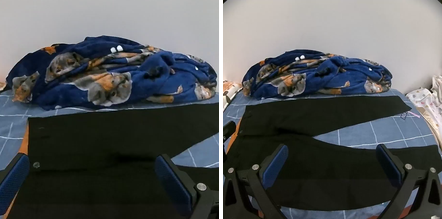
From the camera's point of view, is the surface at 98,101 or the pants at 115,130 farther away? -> The surface at 98,101.
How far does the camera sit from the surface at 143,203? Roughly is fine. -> 223mm.
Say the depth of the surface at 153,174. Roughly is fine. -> 276mm.
